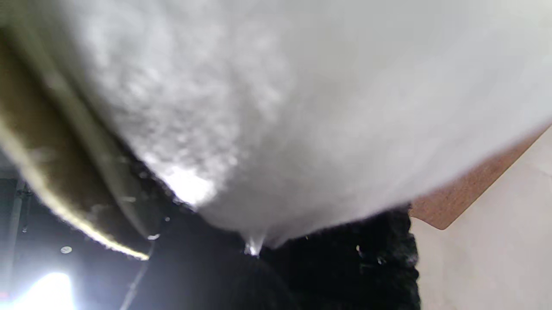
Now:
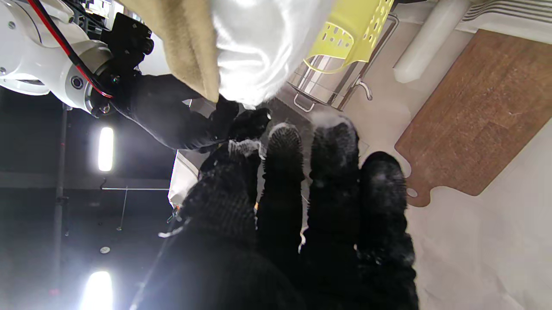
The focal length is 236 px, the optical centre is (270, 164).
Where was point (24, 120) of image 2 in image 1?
out of view
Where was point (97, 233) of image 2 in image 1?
[59, 231]
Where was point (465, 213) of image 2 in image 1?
[432, 246]
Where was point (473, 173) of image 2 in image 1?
[441, 208]
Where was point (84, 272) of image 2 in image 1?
[40, 273]
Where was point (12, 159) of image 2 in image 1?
out of view
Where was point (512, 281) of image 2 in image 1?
out of view
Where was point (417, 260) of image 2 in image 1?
hidden
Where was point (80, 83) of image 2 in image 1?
moved
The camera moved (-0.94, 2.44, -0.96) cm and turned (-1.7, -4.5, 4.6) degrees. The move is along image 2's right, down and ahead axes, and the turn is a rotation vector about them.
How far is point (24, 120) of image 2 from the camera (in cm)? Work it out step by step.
Match in image 1: out of view, so can't triangulate
Estimated depth ≈ 262.8 cm
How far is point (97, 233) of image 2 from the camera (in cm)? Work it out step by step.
Match in image 1: (59, 231)
Lens distortion: small
Without the rotation = (59, 231) rotated by (1.7, 4.5, -4.6) degrees = (97, 234)
Parallax in y = 234 - 233 = 1 px, too small to triangulate
Estimated depth ≈ 280.8 cm
